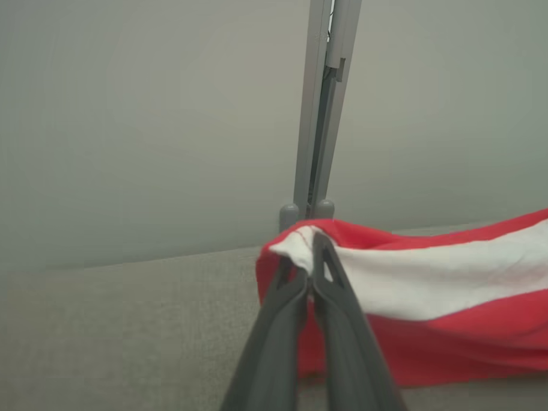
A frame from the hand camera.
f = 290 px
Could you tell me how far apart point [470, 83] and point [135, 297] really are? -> 60.4 centimeters
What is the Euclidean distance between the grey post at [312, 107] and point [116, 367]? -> 42.8 centimeters
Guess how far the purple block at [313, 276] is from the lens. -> Not found
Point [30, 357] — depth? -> 19.3 centimeters
